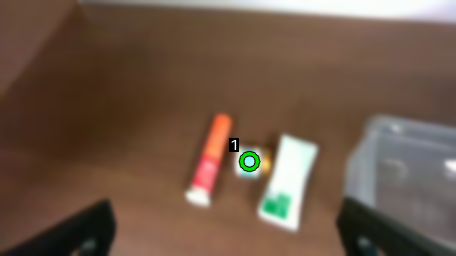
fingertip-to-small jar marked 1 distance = 232 mm
